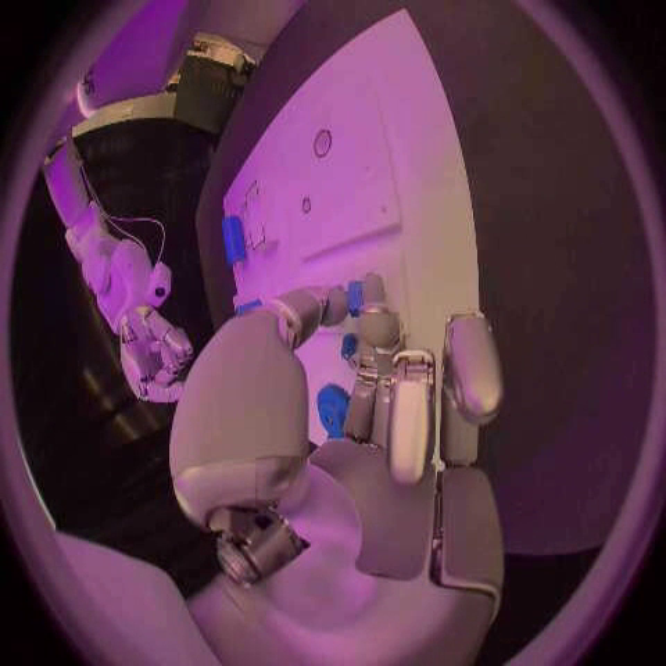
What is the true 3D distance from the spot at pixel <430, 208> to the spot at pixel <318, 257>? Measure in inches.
4.4 inches

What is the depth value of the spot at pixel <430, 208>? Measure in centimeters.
11.0 centimeters

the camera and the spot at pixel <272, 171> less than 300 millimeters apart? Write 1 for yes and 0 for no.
1

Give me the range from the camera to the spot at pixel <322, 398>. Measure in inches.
8.5 inches

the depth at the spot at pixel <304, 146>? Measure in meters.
0.154 meters

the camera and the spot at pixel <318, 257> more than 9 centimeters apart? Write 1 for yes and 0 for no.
1

